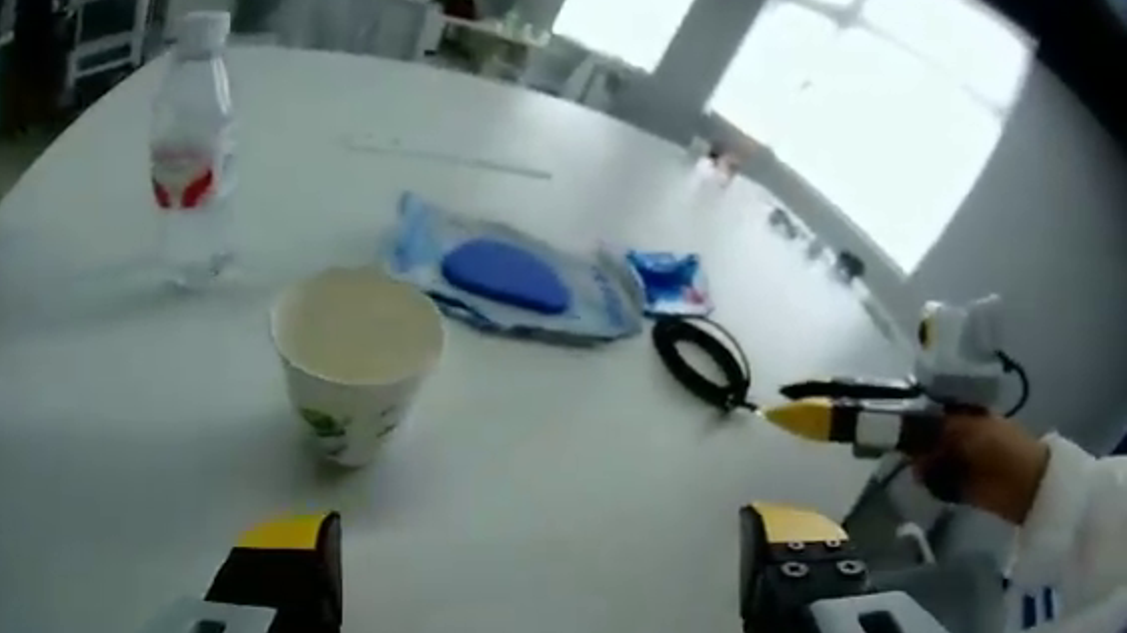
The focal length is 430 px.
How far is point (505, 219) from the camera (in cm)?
44.0
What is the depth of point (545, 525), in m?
0.217
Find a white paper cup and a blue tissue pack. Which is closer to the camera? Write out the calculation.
White paper cup: pixel (355, 331), depth ~ 19.1 cm
Blue tissue pack: pixel (493, 277), depth ~ 33.5 cm
Comparison: 19.1 < 33.5
Closer: white paper cup
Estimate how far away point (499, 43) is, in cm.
292.1
